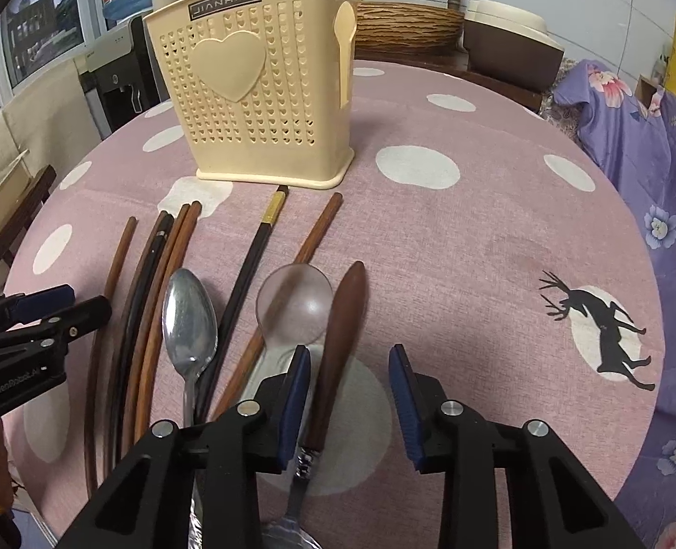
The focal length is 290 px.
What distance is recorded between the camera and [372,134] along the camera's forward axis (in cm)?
25.9

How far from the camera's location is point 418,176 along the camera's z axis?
0.215 m

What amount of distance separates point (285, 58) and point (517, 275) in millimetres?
189

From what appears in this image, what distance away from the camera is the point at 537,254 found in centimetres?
16.4

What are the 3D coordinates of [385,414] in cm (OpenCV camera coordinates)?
(2.0, 6.0, 11.4)

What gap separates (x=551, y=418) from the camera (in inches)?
4.02

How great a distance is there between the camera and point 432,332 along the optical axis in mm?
137

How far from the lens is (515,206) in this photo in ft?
0.634

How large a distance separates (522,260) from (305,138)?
16.3 centimetres

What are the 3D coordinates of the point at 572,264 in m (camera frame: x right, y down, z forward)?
(0.165, -0.008, 0.158)

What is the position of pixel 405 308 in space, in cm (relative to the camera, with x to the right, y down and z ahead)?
(3.4, 1.7, 14.6)

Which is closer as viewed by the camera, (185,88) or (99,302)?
(99,302)

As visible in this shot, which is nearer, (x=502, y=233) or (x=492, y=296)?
(x=492, y=296)

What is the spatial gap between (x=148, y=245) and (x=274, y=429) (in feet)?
0.566

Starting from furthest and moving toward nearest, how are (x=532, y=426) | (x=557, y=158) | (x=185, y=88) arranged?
(x=557, y=158), (x=185, y=88), (x=532, y=426)

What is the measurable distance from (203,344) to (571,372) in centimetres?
19.1

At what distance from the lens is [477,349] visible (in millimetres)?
129

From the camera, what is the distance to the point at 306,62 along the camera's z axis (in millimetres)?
133

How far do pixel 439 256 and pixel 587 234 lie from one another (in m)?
0.147

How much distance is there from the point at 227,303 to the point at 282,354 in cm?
4.5

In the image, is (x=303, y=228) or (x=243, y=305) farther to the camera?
(x=303, y=228)

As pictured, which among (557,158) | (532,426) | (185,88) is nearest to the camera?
(532,426)

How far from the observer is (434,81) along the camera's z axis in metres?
0.396
